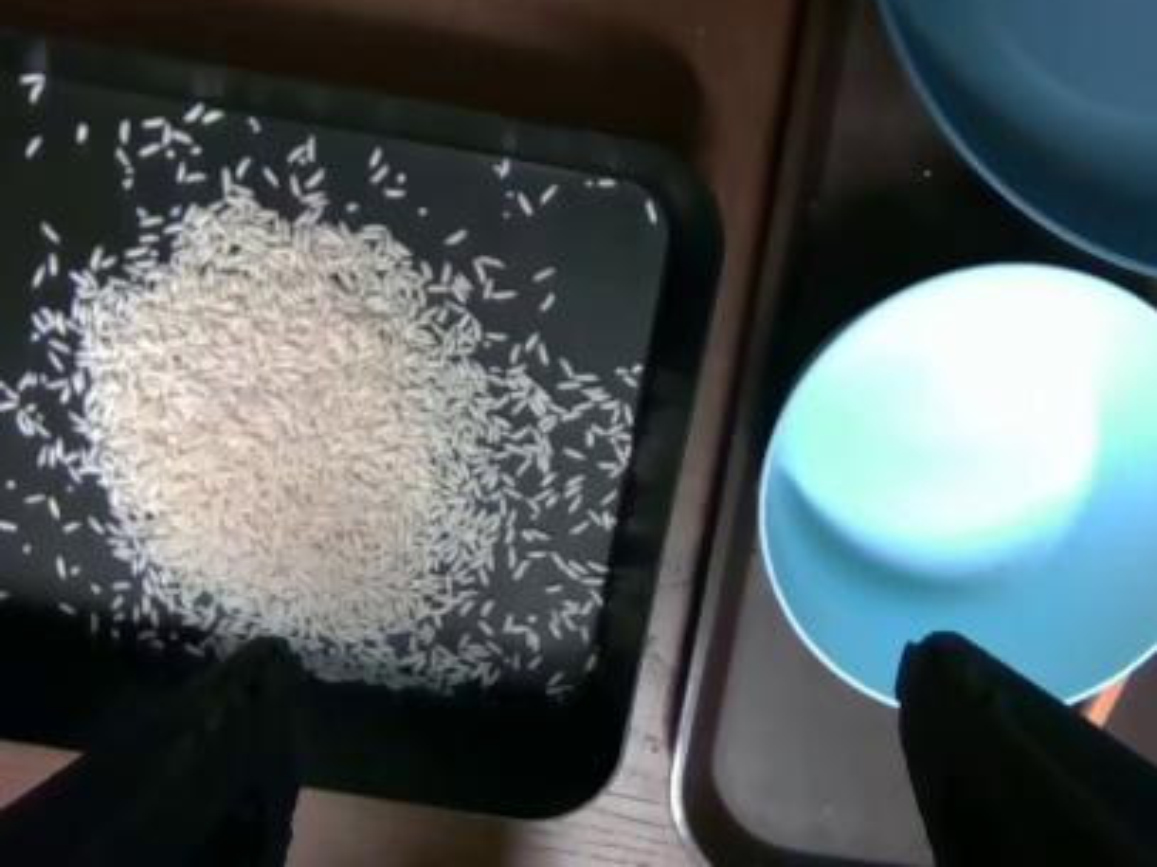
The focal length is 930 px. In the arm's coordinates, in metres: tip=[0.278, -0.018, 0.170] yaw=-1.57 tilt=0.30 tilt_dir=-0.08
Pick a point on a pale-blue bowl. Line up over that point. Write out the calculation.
Pale-blue bowl: pixel (999, 473)
Where the gripper would land: (580, 379)
Error right in the picture ≈ 0.124 m
Error up in the picture ≈ -0.026 m
Picture right, in the arm's axes = (cos(yaw), sin(yaw)) = (cos(-1.57), sin(-1.57)) = (0.001, -1.000)
Picture up, in the arm's axes = (-sin(yaw), cos(yaw)) = (1.000, 0.001)
Move = error right × picture right + error up × picture up = 0.124 × (0.001, -1.000) + (-0.026) × (1.000, 0.001) = (-0.026, -0.124) m
Target = tip + move = (0.278, -0.018) + (-0.026, -0.124) = (0.252, -0.142) m
Distance to move = √((-0.026)² + (-0.124)²) = 0.127 m
Lined up already (within 0.02 m)? 0.127 ≥ 0.02, so no
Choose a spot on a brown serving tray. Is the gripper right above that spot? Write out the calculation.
Brown serving tray: pixel (791, 771)
Where the gripper would land: (580, 379)
Error right in the picture ≈ 0.068 m
Error up in the picture ≈ -0.127 m
Picture right, in the arm's axes = (cos(yaw), sin(yaw)) = (cos(-1.57), sin(-1.57)) = (0.001, -1.000)
Picture up, in the arm's axes = (-sin(yaw), cos(yaw)) = (1.000, 0.001)
Move = error right × picture right + error up × picture up = 0.068 × (0.001, -1.000) + (-0.127) × (1.000, 0.001) = (-0.127, -0.068) m
Target = tip + move = (0.278, -0.018) + (-0.127, -0.068) = (0.151, -0.086) m
Distance to move = √((-0.127)² + (-0.068)²) = 0.144 m
Lined up (within 0.02 m)? 0.144 ≥ 0.02, so no
